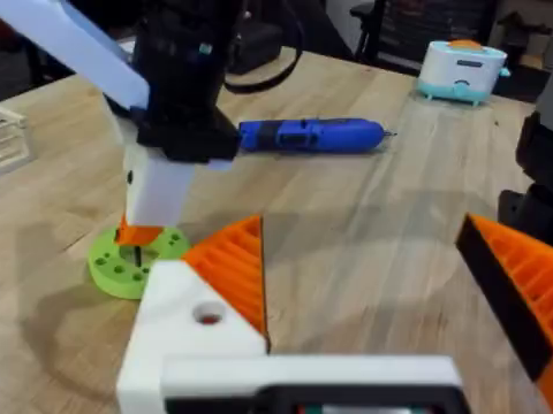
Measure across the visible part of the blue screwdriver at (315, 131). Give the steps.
True size ≈ 4.3 cm
Opposite edges: (315, 119), (315, 151)
Size in the image = 151 − 119 = 32 px
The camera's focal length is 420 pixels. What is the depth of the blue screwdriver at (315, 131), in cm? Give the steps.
Distance = focal length × true size / size in the image = 420 × 4.3 / 32 = 56.4 cm
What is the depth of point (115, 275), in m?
0.35
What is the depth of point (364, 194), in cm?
51.2
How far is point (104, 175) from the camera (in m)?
0.50
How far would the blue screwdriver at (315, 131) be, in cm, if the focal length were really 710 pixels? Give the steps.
Distance = focal length × true size / size in the image = 710 × 4.3 / 32 = 95.4 cm
